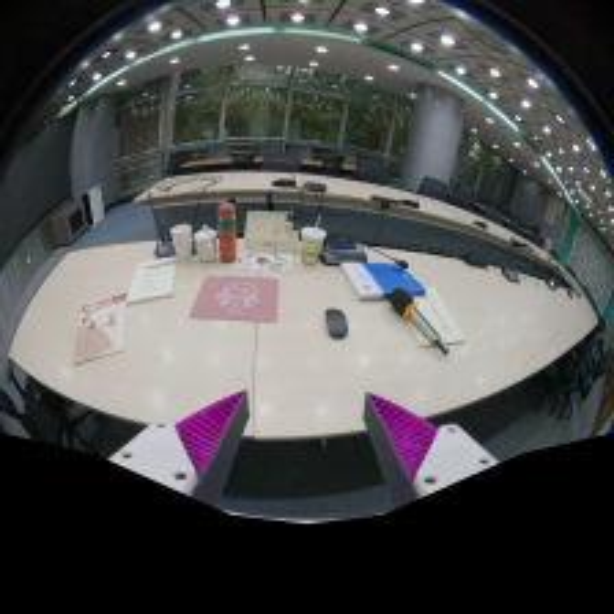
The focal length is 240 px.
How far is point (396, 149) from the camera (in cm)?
467.6
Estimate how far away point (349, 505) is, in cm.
88.2
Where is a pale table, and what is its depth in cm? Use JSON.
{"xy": [275, 371], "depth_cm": 54.0}
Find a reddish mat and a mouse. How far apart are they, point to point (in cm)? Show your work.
Reddish mat: pixel (234, 297), depth ≈ 71.6 cm
Mouse: pixel (338, 324), depth ≈ 65.2 cm
Difference across the image ≈ 31.9 cm
Depth difference = 71.6 - 65.2 = 6.4 cm
Straight-line distance = √(difference across the image² + depth difference²) = √(31.9² + 6.4²) = 32.5 cm
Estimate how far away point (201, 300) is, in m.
0.688
